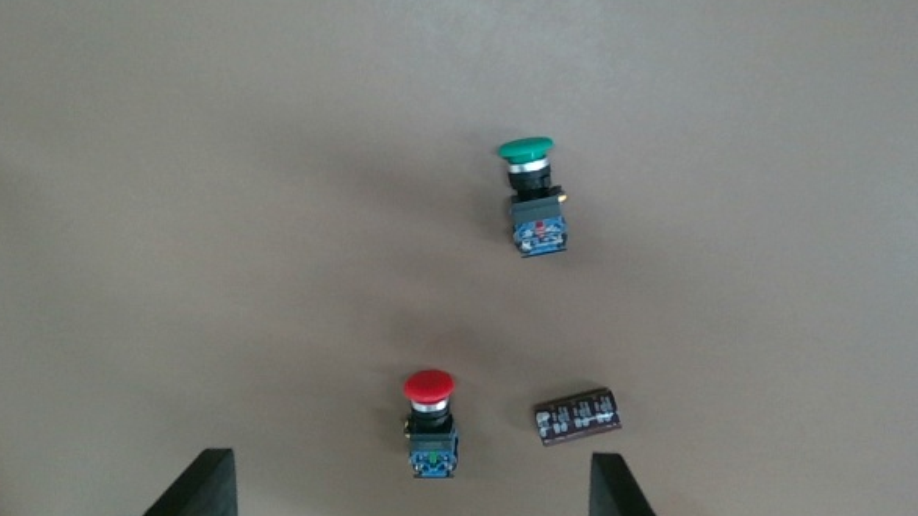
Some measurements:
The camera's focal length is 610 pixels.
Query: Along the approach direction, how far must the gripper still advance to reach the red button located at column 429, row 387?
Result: 283 millimeters.
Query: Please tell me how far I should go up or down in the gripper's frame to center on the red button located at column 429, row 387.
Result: 78 millimeters down.
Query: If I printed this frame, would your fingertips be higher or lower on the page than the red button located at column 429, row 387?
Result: Lower.
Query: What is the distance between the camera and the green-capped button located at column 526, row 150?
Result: 403 millimeters.
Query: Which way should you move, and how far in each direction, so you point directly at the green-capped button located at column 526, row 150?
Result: 58 millimeters to the right, 96 millimeters up.
